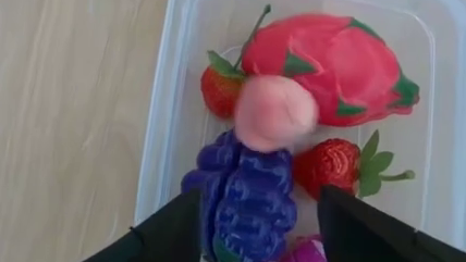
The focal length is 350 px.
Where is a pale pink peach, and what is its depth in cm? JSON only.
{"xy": [276, 114], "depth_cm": 13.0}
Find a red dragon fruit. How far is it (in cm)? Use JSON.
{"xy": [344, 62], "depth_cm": 13.7}
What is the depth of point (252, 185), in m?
0.13
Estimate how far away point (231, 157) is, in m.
0.14
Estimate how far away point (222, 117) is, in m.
0.17
